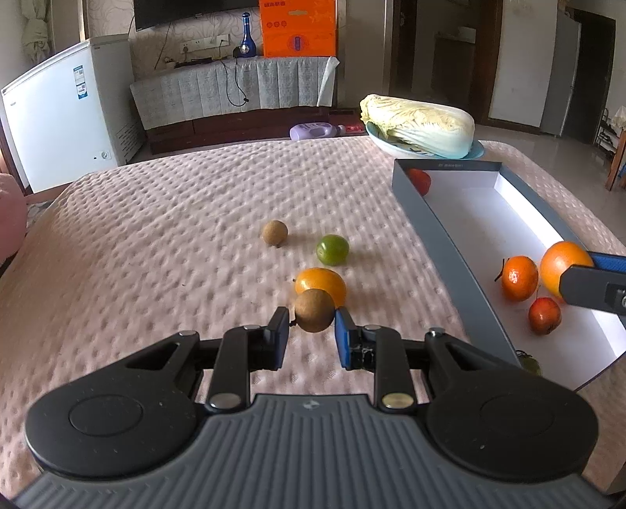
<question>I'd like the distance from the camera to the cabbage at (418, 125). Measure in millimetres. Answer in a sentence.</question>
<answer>The cabbage at (418, 125) appears at a camera distance of 405mm.</answer>
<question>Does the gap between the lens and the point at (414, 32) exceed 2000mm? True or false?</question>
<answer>True</answer>
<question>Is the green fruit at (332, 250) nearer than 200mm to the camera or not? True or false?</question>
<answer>False</answer>
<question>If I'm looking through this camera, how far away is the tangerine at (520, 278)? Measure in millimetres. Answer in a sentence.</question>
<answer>Along the camera's viewing axis, the tangerine at (520, 278) is 195mm out.</answer>
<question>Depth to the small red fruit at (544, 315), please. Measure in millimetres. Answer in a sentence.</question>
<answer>The scene depth at the small red fruit at (544, 315) is 173mm.</answer>
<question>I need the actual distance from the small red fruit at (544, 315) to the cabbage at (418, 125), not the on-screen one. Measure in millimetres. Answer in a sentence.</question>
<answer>The distance of the small red fruit at (544, 315) from the cabbage at (418, 125) is about 336mm.</answer>
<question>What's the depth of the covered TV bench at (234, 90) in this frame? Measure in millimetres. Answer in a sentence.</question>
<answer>The depth of the covered TV bench at (234, 90) is 1446mm.</answer>
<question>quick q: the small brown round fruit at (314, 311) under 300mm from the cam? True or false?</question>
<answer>True</answer>
